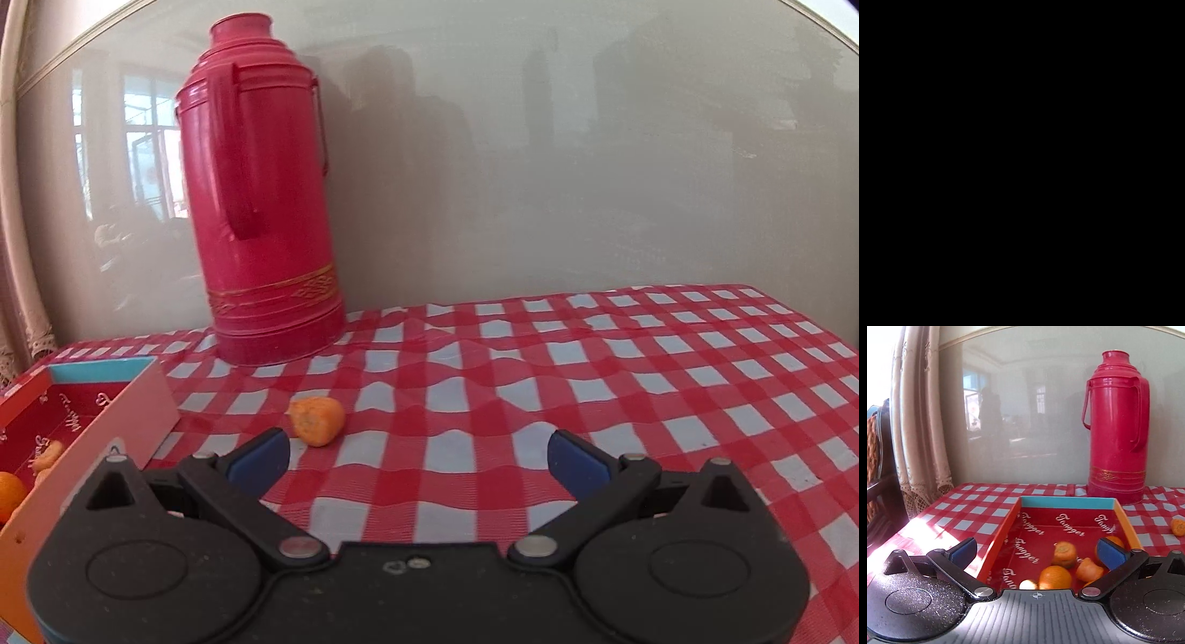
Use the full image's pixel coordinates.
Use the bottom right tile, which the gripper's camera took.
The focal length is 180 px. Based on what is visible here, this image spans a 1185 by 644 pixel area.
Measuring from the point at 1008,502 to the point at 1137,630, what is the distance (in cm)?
40.4

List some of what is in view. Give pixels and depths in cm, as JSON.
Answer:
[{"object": "curtain", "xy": [917, 423], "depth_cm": 49.8}, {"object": "shallow red box", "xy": [1123, 517], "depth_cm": 22.8}, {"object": "tall red thermos", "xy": [1117, 429], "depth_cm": 32.6}]

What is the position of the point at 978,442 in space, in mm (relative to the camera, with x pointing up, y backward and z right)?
(142, -584, -159)

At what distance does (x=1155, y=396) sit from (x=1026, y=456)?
17.60 inches

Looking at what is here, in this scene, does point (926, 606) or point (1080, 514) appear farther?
point (1080, 514)

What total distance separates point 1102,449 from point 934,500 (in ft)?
1.80

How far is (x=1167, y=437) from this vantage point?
16.33 inches

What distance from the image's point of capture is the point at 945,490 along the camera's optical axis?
59.1 centimetres

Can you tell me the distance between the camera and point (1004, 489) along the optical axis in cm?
51.3

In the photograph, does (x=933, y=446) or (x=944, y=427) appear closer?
(x=933, y=446)

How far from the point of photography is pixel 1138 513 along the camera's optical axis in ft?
1.07

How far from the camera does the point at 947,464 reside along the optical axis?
0.59 meters

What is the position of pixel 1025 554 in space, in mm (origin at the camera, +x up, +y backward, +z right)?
(-101, -251, -1)

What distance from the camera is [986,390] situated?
1.707 feet

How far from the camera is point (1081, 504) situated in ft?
0.97

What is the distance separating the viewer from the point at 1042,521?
12.46 inches

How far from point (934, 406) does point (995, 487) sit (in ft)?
1.11

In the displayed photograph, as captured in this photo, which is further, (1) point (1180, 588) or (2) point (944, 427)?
(2) point (944, 427)
